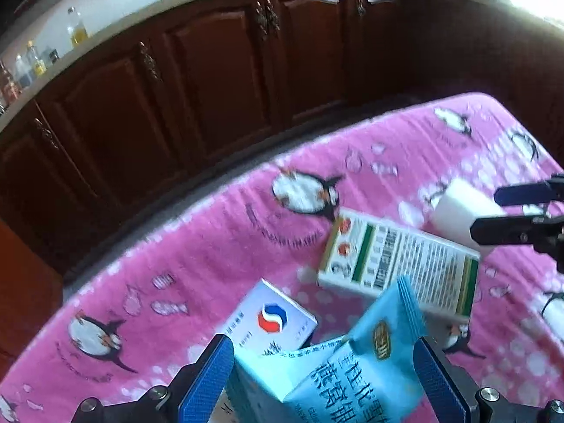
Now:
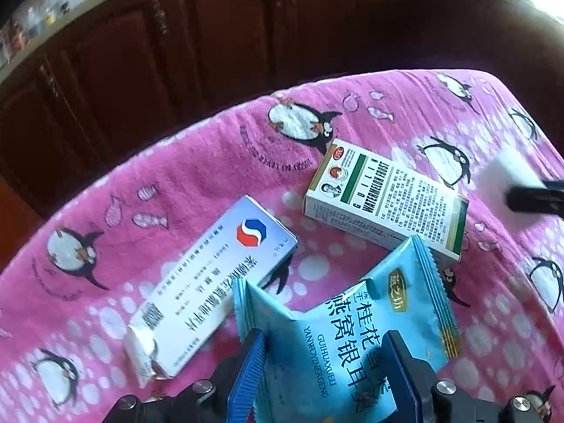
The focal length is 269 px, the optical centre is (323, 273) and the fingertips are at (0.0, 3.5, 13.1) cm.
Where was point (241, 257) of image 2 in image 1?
[266, 344]
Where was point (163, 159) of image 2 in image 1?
[173, 246]
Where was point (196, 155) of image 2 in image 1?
[205, 239]
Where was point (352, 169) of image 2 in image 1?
[360, 244]
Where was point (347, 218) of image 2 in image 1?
[360, 295]
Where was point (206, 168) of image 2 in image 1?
[217, 252]
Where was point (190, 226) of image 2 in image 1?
[210, 310]
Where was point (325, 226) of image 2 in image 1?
[341, 296]
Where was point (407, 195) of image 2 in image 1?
[417, 263]
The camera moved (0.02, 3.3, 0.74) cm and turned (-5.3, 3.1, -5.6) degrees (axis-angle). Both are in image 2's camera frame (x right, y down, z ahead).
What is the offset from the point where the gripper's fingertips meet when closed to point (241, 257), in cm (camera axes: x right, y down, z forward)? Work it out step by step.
Same point in image 1: (266, 344)
Lens distortion: small
With the camera's turn undone = (266, 344) rotated by (5.3, -3.1, 5.6) degrees = (246, 312)
Shift in y = 312 - 257 = 55 px
Pixels from centre = 312 - 273 = 39 px
Depth = (focal length * move down - pixels from centre * move ahead) / shift = (269 * 3.3 - 39 * 0.74) / 55 = (887.7 - 28.86) / 55 = 858.84 / 55 = 15.6 cm
Right of the camera = (x - centre x) * depth / focal length = (241 - 323) * 15.6 / 269 = -4.8 cm
Down from the camera = (y - centre y) * depth / focal length = (257 - 273) * 15.6 / 269 = -0.9 cm
From the fingertips = (right, down, depth) - fingertips = (-4.8, -0.9, 15.6) - (0.0, 3.5, 13.1) = (-4.8, -4.4, 2.5) cm
Between the fingers? no
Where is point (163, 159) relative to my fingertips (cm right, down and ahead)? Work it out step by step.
Same point in image 1: (173, 246)
Lens distortion: too large to triangulate
Depth: about 14.4 cm
Right of the camera: about -10.7 cm
Down from the camera: about -7.6 cm
From the fingertips = (right, down, depth) - fingertips = (-10.7, -7.6, 14.4) - (0.0, 3.5, 13.1) = (-10.7, -11.1, 1.3) cm
Between the fingers? no
